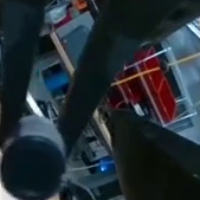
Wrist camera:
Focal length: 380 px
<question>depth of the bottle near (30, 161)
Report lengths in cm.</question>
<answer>10.7 centimeters.</answer>
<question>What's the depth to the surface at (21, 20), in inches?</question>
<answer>5.2 inches.</answer>
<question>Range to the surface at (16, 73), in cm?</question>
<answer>13.3 centimeters.</answer>
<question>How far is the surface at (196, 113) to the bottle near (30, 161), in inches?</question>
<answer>206.3 inches.</answer>
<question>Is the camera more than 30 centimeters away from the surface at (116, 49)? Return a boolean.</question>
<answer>False</answer>
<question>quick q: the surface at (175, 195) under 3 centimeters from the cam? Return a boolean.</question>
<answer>False</answer>
